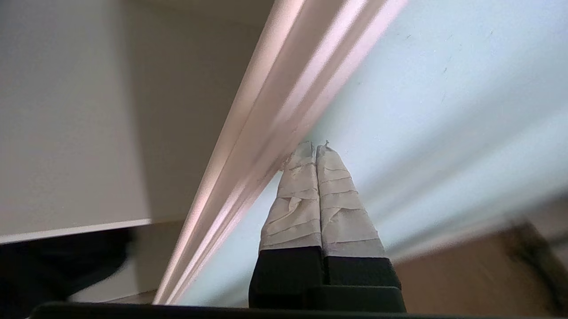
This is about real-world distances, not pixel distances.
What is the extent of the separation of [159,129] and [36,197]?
0.19 m

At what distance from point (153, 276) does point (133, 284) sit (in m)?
0.05

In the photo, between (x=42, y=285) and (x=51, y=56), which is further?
(x=42, y=285)

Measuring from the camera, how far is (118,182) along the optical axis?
1.272ft

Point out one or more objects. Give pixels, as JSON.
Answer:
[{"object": "glass", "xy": [421, 89]}]

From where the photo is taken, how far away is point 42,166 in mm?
358

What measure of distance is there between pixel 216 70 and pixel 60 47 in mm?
263

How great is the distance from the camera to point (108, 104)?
0.46 metres

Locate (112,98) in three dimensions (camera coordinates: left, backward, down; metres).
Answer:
(0.281, -0.466, -0.108)

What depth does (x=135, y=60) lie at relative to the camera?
52.9cm

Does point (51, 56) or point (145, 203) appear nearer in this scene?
point (145, 203)

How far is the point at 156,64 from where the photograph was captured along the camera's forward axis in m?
0.55

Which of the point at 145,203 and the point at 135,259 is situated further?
the point at 135,259

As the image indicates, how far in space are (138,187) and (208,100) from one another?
22.6 cm

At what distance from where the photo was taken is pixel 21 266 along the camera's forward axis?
0.53m

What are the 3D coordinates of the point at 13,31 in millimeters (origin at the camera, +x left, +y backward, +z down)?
(422, -445, -207)

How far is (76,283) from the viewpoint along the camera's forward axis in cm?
58.1

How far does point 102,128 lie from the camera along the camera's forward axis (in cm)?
42.6
